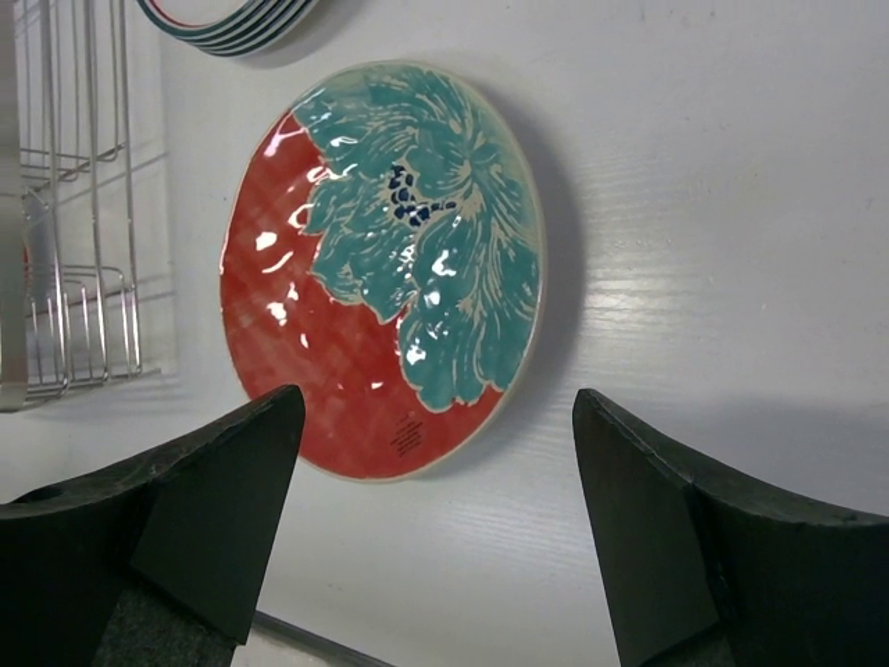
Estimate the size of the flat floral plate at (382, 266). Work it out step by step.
Real span ≈ 20.7 cm
Opposite edges: (334, 472), (432, 68)
Span in the image = sqrt((432 - 334)^2 + (472 - 68)^2) = 416 px
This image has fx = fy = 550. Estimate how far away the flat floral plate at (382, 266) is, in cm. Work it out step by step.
Depth = focal length * real span / span in the image = 550 * 20.7 / 416 = 27.4 cm
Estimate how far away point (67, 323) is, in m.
0.497
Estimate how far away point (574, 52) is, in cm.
24.8
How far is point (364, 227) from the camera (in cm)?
29.8
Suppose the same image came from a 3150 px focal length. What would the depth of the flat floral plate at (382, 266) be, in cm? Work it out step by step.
Depth = focal length * real span / span in the image = 3150 * 20.7 / 416 = 156.7 cm
